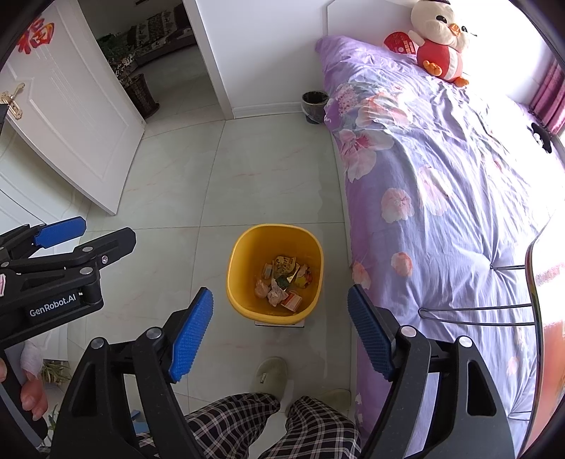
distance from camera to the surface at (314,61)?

Roughly 890 millimetres.

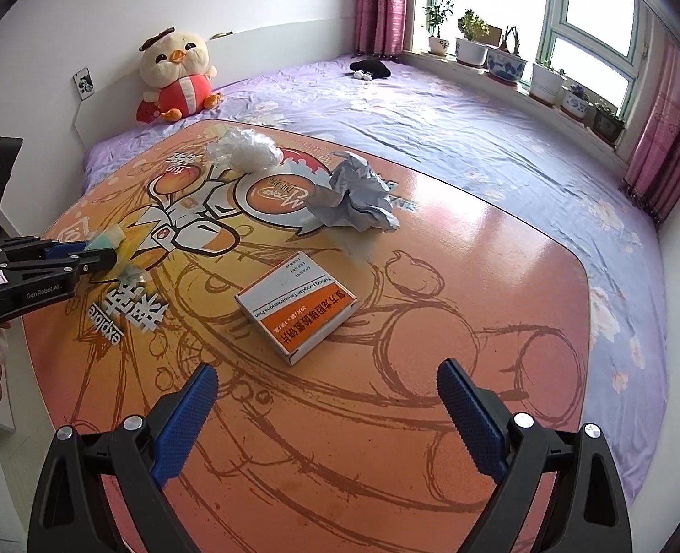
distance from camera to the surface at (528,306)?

Roughly 172 millimetres.

